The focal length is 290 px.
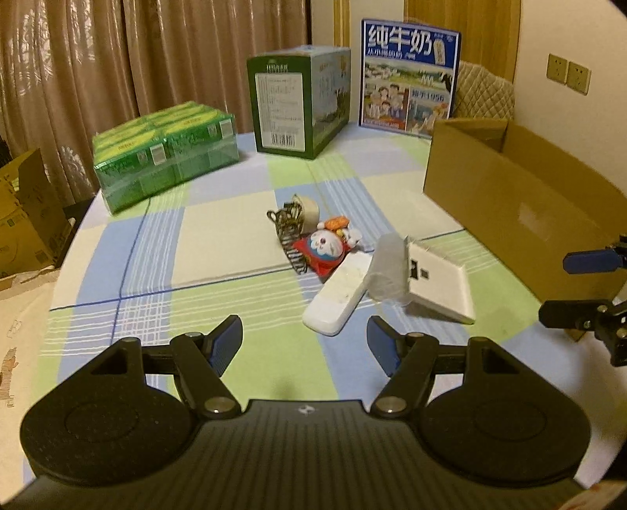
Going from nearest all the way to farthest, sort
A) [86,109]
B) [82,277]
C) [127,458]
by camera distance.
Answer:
[127,458] → [82,277] → [86,109]

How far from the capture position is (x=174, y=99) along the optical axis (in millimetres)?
1172

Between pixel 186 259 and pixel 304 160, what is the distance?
300 mm

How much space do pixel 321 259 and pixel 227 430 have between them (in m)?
0.26

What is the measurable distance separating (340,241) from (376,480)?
0.29 meters

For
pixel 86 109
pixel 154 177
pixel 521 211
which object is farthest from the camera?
pixel 86 109

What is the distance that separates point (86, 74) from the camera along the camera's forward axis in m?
0.92

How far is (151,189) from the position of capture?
448 mm

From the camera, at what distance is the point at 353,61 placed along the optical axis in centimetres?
65.1

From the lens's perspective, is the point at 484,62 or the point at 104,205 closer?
the point at 104,205

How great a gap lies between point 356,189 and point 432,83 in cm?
35.0

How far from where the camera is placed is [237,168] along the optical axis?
20.60 inches

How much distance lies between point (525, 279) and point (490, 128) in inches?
11.03

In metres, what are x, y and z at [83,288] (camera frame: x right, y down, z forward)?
(-0.299, 0.052, 0.308)

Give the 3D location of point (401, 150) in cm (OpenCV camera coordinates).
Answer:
(20.4, -21.0, 57.3)

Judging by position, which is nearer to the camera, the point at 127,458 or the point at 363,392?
the point at 127,458

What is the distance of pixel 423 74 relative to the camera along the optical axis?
20.88 inches

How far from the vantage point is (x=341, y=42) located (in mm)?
866

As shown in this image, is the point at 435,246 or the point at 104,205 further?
the point at 104,205

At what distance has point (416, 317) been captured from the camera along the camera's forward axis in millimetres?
278

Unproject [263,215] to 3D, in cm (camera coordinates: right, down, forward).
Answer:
(-6.0, -4.9, 41.1)

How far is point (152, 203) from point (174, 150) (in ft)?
0.32

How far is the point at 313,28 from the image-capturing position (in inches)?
42.78
